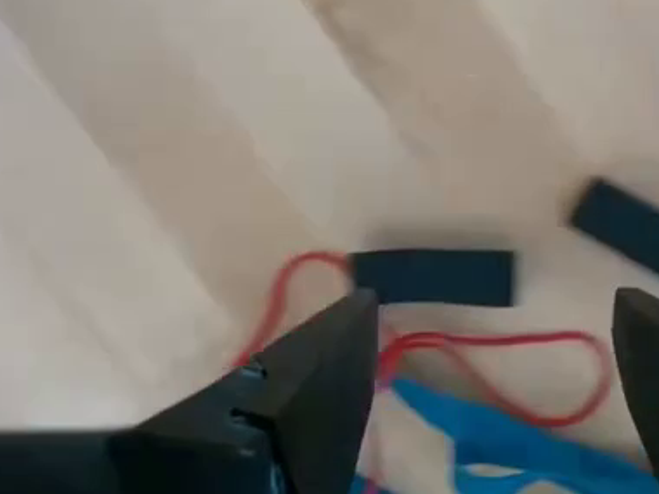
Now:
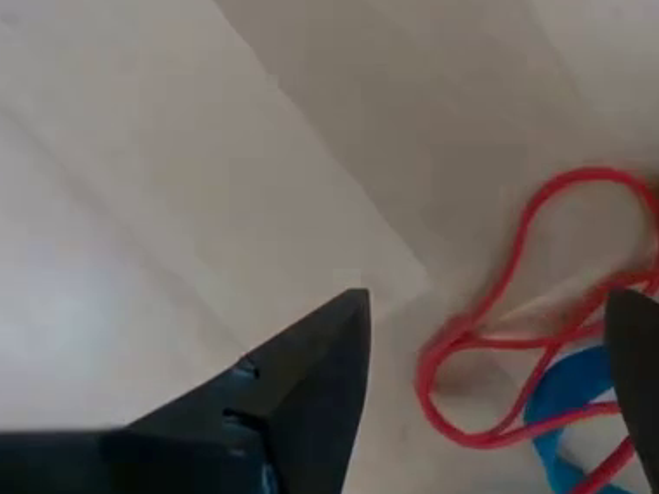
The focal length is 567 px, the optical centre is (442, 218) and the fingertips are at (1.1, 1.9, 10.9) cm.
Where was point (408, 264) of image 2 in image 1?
[216, 309]
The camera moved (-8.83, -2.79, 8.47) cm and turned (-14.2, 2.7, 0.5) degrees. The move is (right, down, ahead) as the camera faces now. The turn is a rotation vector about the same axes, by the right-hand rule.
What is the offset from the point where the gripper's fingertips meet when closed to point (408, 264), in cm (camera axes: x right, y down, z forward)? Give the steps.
In image 1: (216, 309)
Lens distortion: small
With the camera's turn undone = (216, 309) rotated by (14.2, -2.7, -0.5) degrees = (187, 170)
Shift in x = 187 - 408 = -221 px
Pixels from centre = 187 - 442 = -255 px
Depth = (focal length × move right - pixels from centre × move ahead) / shift = (567 × (-8.83) - (-255) × 8.47) / (-221) = (-5006.61 - (-2159.85)) / (-221) = -2846.76 / (-221) = 12.9 cm
Right of the camera = (x - centre x) × depth / focal length = (408 - 442) × 12.9 / 567 = -0.8 cm
Down from the camera = (y - centre y) × depth / focal length = (264 - 218) × 12.9 / 567 = 1.0 cm
Offset = (right, down, depth) - fingertips = (-0.8, 1.0, 12.9) - (1.1, 1.9, 10.9) = (-1.9, -0.9, 2.0) cm
Between the fingers? no
